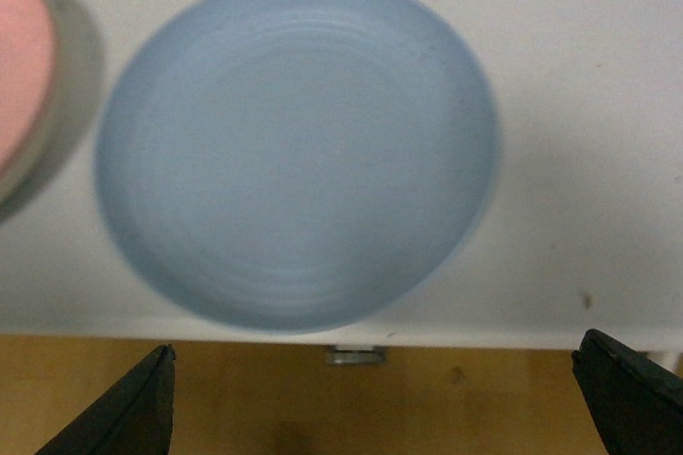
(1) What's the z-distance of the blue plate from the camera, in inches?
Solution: about 11.2 inches
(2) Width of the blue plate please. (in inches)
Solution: about 8.6 inches
